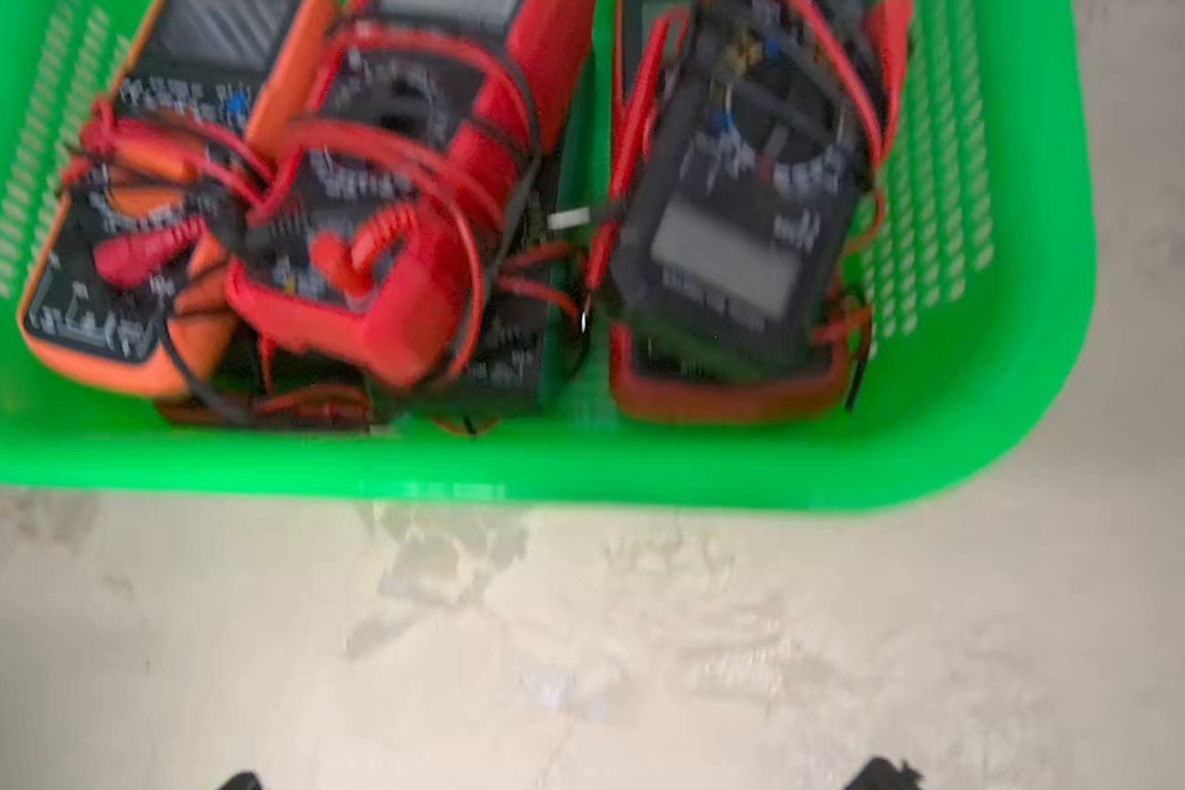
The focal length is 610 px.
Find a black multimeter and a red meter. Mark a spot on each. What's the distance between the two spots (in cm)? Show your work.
Black multimeter: at (754, 176), depth: about 18.6 cm
Red meter: at (385, 217), depth: about 17.5 cm
Difference in the image plane: about 11.0 cm
Depth difference = 18.6 - 17.5 = 1.1 cm
Total distance = sqrt(difference in the image plane^2 + depth difference^2) = sqrt(11.0^2 + 1.1^2) = 11.1 cm
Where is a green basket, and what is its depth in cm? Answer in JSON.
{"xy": [978, 271], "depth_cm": 17.5}
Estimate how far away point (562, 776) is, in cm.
24.5
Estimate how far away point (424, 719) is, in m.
0.259
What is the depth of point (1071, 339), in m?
0.153
